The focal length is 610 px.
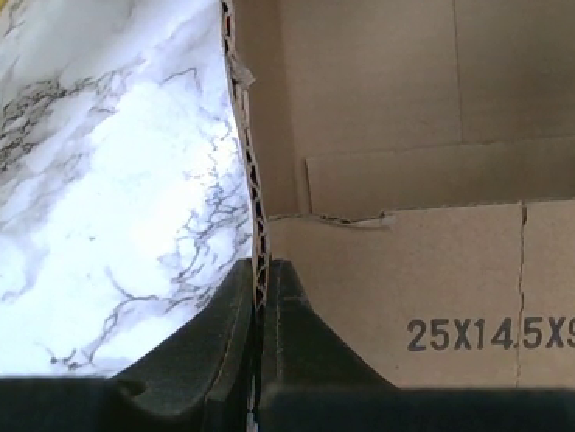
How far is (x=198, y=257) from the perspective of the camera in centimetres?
28.3

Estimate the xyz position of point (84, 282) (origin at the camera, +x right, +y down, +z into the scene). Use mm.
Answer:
(-97, 31, 292)

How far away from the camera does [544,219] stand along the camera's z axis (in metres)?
0.155

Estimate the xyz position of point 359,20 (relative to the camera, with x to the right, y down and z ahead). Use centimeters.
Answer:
(2.9, -7.9, 24.4)

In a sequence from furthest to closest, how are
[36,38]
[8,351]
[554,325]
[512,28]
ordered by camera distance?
[8,351] → [36,38] → [512,28] → [554,325]

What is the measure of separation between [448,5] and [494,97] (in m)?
0.041

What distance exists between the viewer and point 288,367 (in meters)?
0.083

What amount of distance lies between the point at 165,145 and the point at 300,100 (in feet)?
0.217

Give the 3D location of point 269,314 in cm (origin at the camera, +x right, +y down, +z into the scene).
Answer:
(-0.3, 1.7, 10.6)

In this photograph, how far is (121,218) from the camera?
283 mm

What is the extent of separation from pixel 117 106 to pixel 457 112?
0.148 metres

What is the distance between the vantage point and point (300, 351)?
0.291 feet

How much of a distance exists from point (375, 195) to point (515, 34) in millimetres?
85

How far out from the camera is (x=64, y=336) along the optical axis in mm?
299

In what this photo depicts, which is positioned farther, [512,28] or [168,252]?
[168,252]

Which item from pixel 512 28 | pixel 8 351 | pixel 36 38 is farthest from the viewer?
pixel 8 351

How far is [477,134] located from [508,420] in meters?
0.230

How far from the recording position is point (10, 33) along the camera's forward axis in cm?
26.9

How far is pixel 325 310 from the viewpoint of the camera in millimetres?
167

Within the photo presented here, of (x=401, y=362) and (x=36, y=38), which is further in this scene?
(x=36, y=38)

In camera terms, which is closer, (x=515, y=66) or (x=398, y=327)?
(x=398, y=327)

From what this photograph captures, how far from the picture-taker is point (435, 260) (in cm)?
16.0

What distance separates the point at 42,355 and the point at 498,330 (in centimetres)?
22.7
